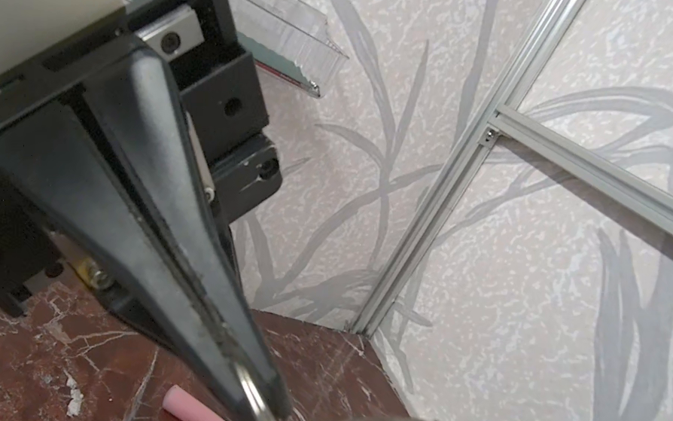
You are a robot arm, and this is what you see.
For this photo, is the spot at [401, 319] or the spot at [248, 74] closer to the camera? the spot at [248, 74]
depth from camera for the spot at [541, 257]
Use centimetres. 71.0cm
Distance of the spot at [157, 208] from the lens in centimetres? 10.2cm
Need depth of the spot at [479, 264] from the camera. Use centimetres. 78.5cm
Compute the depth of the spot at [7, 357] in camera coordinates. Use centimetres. 45.3cm
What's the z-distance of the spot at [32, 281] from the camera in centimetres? 14.4cm
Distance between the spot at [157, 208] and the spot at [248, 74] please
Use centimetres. 6.4cm
